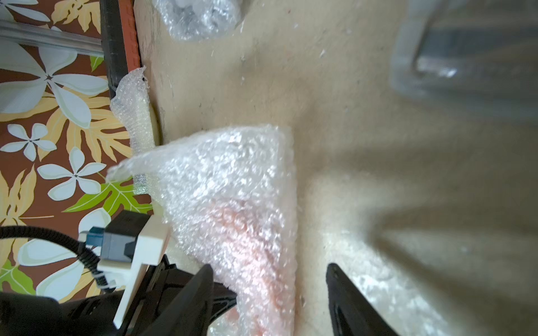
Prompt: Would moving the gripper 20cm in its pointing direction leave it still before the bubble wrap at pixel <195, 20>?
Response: Nope.

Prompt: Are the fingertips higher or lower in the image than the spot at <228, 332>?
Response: Higher.

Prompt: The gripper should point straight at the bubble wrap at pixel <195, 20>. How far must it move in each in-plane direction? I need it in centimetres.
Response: Left: 6.2cm, up: 12.0cm.

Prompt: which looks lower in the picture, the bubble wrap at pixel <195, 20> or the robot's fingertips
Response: The robot's fingertips.

